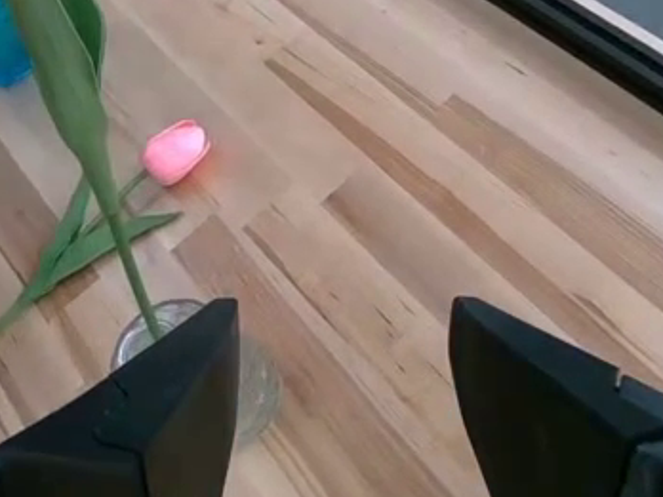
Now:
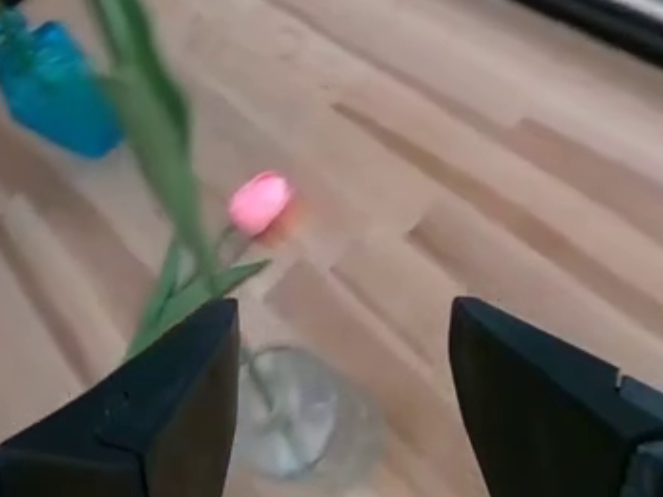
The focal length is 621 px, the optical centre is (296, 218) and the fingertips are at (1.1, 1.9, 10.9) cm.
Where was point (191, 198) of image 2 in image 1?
[99, 135]
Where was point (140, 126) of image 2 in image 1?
[46, 46]
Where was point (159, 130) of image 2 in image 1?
[68, 52]
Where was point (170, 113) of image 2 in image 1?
[81, 32]
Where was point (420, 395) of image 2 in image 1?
[317, 357]
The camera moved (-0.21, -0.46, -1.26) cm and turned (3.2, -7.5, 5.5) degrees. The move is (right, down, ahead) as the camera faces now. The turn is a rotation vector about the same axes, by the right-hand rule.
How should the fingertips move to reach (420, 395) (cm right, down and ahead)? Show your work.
In image 1: (317, 357)
Lens distortion: small
Without the rotation = (317, 357) rotated by (-3.2, 7.5, -5.5) degrees = (415, 390)
Parallax in x = 415 - 420 = -5 px, too small to triangulate
Depth ≈ 35.5 cm
Right of the camera = (x - centre x) × depth / focal length = (420 - 296) × 35.5 / 621 = 7.1 cm
Down from the camera = (y - centre y) × depth / focal length = (395 - 218) × 35.5 / 621 = 10.1 cm
Offset = (right, down, depth) - fingertips = (7.1, 10.1, 35.5) - (1.1, 1.9, 10.9) = (6.0, 8.2, 24.6) cm
If I closed now, would that point be between the fingertips? no
